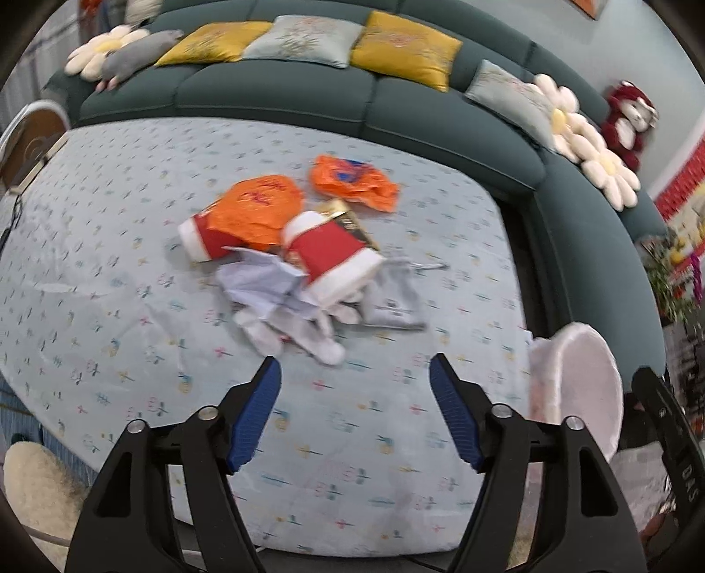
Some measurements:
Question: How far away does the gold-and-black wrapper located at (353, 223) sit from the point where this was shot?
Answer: approximately 30.5 centimeters

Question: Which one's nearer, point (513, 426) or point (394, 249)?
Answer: point (513, 426)

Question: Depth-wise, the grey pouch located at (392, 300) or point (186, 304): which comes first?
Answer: point (186, 304)

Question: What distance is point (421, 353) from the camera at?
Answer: approximately 26.8 centimeters

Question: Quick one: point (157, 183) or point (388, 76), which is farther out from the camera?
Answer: point (388, 76)

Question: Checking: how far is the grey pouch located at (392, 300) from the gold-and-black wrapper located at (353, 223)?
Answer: approximately 9.8 centimeters

